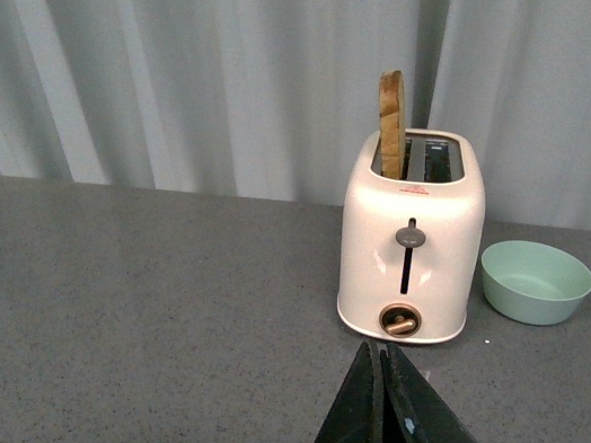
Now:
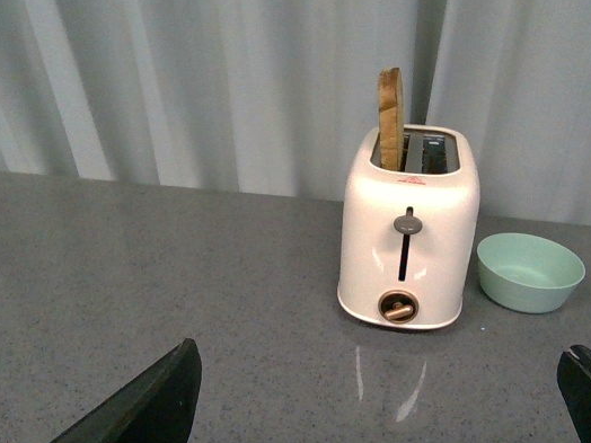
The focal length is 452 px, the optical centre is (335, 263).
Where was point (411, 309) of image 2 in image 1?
[413, 323]
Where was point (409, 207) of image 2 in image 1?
[412, 219]
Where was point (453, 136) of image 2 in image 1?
[457, 142]
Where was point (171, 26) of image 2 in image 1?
[166, 27]
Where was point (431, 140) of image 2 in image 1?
[434, 145]
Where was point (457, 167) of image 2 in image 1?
[461, 175]
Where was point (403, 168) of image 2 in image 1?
[405, 175]
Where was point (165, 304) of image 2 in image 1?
[158, 316]
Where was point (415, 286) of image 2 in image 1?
[418, 300]
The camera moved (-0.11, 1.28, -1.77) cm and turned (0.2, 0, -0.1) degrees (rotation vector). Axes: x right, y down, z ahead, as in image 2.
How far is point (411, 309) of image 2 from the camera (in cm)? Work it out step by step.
Match in image 1: (413, 323)
Lens distortion: small
Corrected for the turn = (413, 323) rotated by (-0.2, 0, 0.1) degrees = (413, 325)
Parallax in y = 325 - 309 = 16 px
Pixels from centre = 325 - 263 = 62 px
Depth = (focal length × move down - pixels from centre × move ahead) / parallax = (452 × 1.28 - 62 × (-1.77)) / 16 = (578.56 - (-109.74)) / 16 = 688.3 / 16 = 43.0 cm
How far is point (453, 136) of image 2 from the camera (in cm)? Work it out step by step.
Match in image 1: (457, 142)
Lens distortion: small
Corrected for the turn = (457, 142) rotated by (-0.2, 0, 0.1) degrees = (457, 144)
Parallax in y = 144 - 136 = 8 px, too small to triangulate
Depth by eye ≈ 53.4 cm
